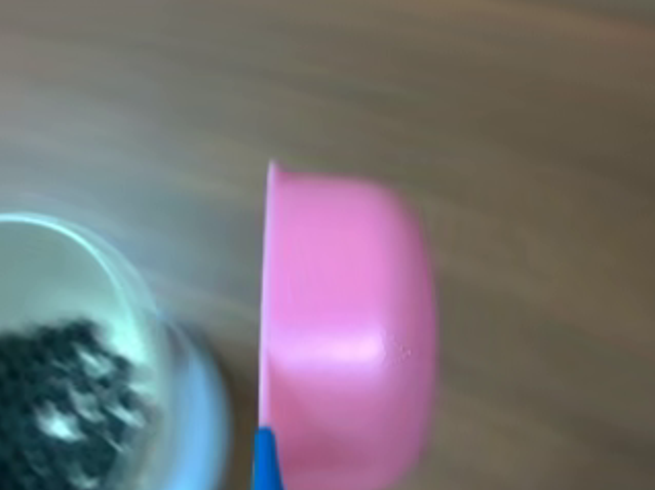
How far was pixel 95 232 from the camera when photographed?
0.388m

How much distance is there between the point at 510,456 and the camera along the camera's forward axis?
0.993 ft

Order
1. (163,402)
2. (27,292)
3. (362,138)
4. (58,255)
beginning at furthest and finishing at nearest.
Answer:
(362,138), (27,292), (58,255), (163,402)

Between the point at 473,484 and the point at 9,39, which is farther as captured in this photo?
the point at 9,39

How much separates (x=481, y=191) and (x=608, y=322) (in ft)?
0.298

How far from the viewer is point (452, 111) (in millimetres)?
380

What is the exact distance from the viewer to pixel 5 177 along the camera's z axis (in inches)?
16.45

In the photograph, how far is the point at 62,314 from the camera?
319mm

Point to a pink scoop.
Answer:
(337, 355)

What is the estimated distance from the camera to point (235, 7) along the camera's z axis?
439 mm

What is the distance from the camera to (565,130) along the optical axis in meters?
0.364

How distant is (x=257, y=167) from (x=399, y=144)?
0.266ft

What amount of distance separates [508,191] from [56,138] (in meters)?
0.279

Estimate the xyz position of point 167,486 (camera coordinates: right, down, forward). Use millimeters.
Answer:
(-71, 107, 282)

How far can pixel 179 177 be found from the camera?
1.294ft

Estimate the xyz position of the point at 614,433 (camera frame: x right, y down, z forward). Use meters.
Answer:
(0.127, 0.084, 0.299)

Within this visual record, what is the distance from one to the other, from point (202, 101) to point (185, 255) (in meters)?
0.103

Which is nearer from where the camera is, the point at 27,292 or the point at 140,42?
the point at 27,292
